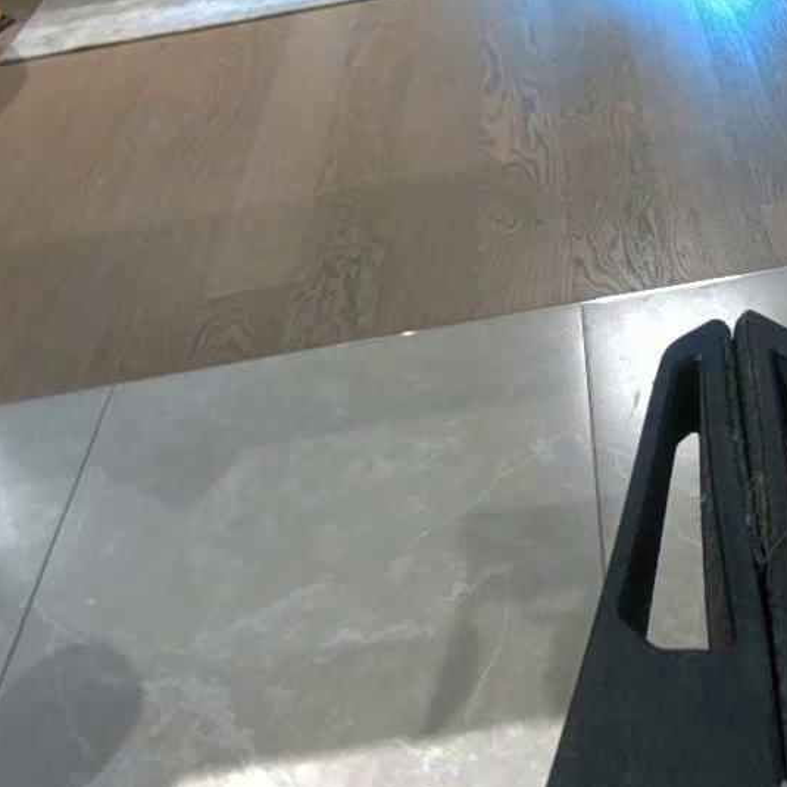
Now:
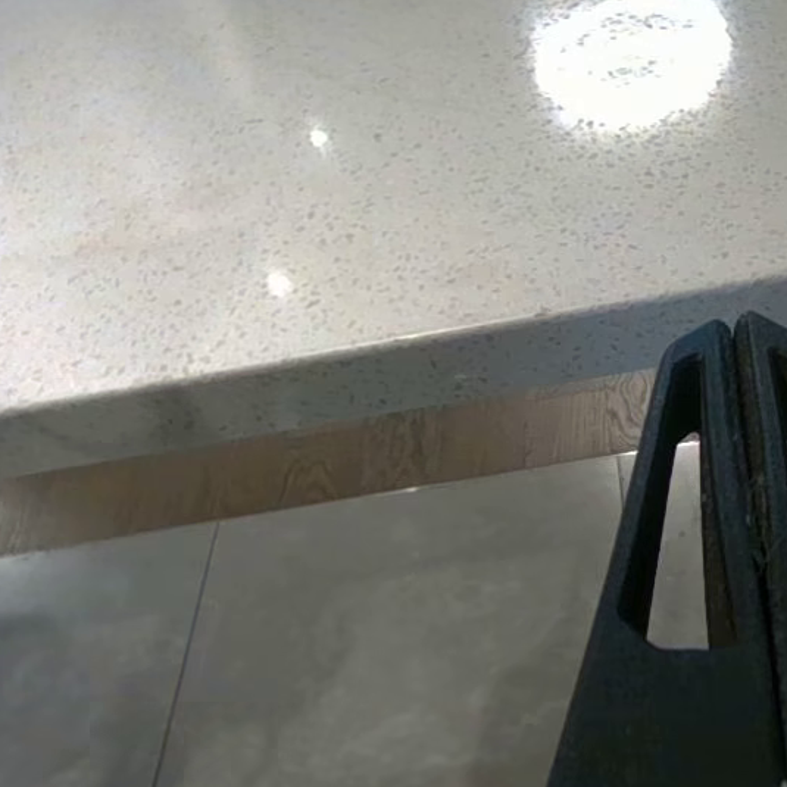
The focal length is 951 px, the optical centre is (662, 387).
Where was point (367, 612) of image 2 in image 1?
[276, 475]
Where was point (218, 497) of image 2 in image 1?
[116, 360]
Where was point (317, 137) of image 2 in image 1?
out of view
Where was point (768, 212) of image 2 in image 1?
out of view
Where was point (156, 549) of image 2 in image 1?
[38, 415]
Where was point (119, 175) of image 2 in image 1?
out of view
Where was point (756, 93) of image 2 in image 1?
out of view
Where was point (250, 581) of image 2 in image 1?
[143, 446]
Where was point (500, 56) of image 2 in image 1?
out of view
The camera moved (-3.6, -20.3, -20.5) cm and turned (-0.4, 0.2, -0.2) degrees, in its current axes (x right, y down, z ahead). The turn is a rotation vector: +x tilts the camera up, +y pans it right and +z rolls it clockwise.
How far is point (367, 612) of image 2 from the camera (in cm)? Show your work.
Match in image 1: (276, 475)
Lens distortion: small
Without the rotation = (276, 475) rotated by (0.4, -0.2, 0.2) degrees = (272, 467)
Parallax in y = 467 - 612 = -145 px
Pixels from centre = 467 - 387 = 80 px
Depth = (focal length * move down - pixels from centre * move ahead) / parallax = (951 * (-20.3) - 80 * (-20.5)) / (-145) = (-19305.3 - (-1640)) / (-145) = -17665.3 / (-145) = 121.8 cm
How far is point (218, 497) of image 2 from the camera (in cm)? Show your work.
Match in image 1: (116, 360)
Lens distortion: small
Without the rotation = (116, 360) rotated by (0.4, -0.2, 0.2) degrees = (112, 351)
Parallax in y = 351 - 497 = -146 px
Pixels from centre = 351 - 387 = -36 px
Depth = (focal length * move down - pixels from centre * move ahead) / parallax = (951 * (-20.3) - (-36) * (-20.5)) / (-146) = (-19305.3 - 738) / (-146) = -20043.3 / (-146) = 137.3 cm
